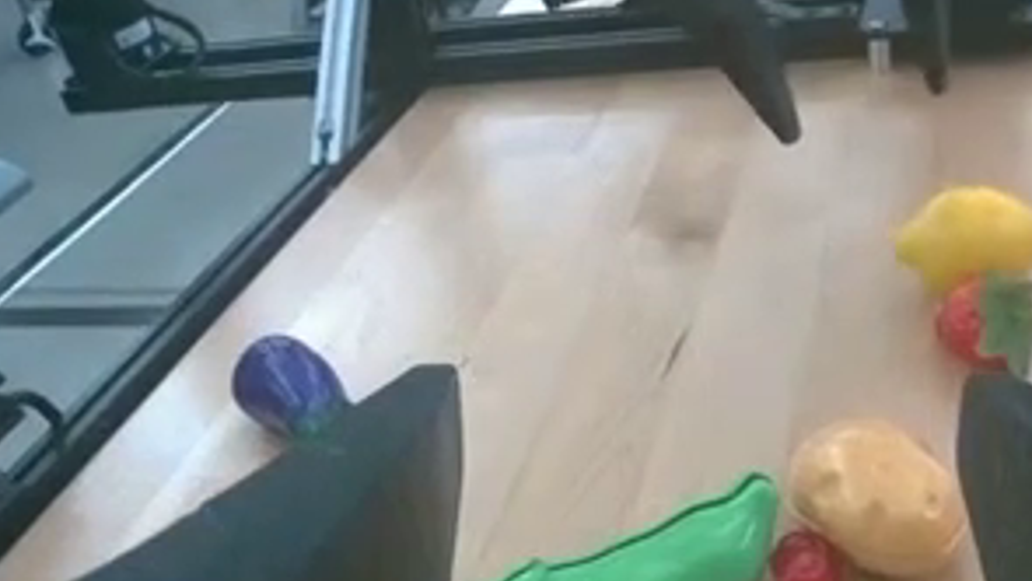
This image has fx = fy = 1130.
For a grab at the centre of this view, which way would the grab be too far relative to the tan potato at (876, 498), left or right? left
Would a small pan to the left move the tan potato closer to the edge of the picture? yes
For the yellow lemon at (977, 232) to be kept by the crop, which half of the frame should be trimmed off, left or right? left
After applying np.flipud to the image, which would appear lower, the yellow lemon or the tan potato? the yellow lemon
